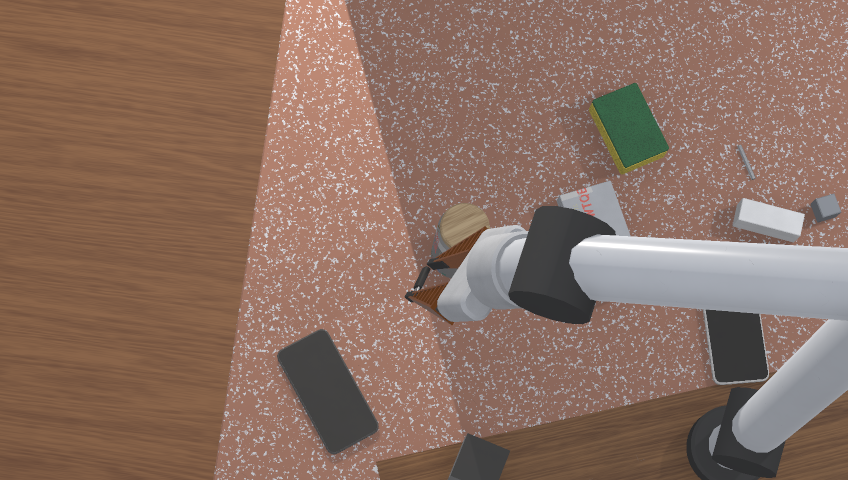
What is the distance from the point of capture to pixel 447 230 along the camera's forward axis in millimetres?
2083

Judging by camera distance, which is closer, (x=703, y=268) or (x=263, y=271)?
(x=703, y=268)

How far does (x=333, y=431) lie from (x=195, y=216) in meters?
0.84

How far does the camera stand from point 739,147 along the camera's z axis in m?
2.28

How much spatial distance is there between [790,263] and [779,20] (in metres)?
0.98

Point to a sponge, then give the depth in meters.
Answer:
(628,128), 2.243 meters

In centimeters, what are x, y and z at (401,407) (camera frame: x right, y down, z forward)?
(-2.8, 21.2, 216.3)

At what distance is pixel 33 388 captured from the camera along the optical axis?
9.144 feet

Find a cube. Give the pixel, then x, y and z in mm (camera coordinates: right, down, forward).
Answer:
[825,208], at (527, -41, 2241)

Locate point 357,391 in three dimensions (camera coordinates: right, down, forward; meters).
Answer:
(-0.084, 0.191, 2.157)

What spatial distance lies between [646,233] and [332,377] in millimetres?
455

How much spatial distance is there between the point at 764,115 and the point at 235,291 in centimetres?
98.3

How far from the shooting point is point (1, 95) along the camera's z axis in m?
2.92

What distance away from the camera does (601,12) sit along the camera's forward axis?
2.32m

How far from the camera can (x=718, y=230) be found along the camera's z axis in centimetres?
225.2

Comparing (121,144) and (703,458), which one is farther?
(121,144)

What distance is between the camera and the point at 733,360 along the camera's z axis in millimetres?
2196

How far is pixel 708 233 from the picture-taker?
2.25m

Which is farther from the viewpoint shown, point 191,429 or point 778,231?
point 191,429
